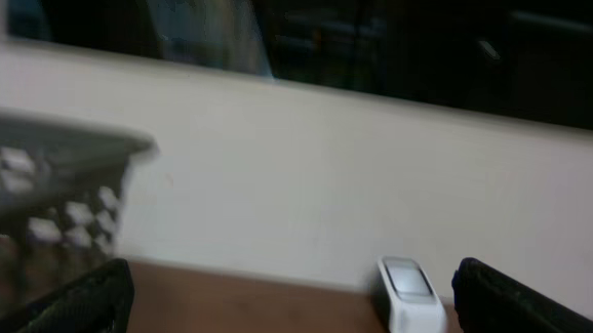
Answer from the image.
The camera sees the spot at pixel (114,89) at a depth of 0.584 meters.
The camera sees the spot at pixel (420,143) at a depth of 0.625 meters.
The camera sees the spot at pixel (89,313) at a depth of 0.079 meters.
